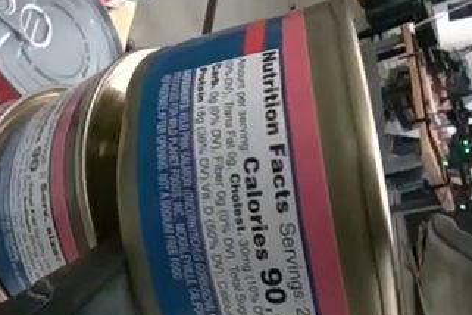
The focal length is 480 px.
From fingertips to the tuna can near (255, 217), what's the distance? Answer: 1.1 in
